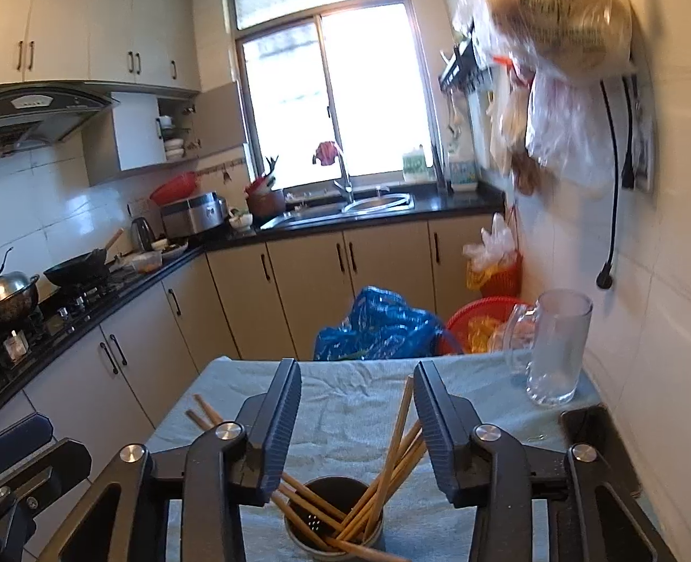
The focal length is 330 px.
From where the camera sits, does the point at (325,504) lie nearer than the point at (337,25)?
Yep.
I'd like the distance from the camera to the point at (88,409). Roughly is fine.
80 cm.
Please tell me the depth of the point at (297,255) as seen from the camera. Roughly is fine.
152 cm.
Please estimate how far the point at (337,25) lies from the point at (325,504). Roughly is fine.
225 cm.
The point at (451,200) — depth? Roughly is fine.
149 cm.
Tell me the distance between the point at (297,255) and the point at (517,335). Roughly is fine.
120 cm.
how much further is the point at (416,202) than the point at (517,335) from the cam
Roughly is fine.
109 cm.
